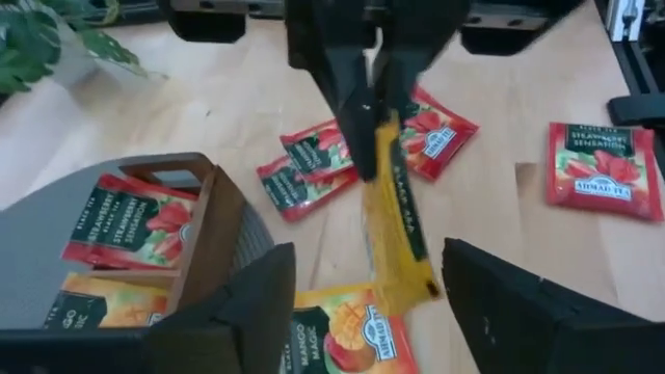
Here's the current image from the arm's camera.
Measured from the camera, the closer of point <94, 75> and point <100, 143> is point <100, 143>.
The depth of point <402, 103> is 13.9 cm.
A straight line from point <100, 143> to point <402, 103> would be 36.9 cm long.
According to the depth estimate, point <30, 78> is 36.6 cm from the camera.
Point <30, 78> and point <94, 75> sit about 9.4 cm from each other.
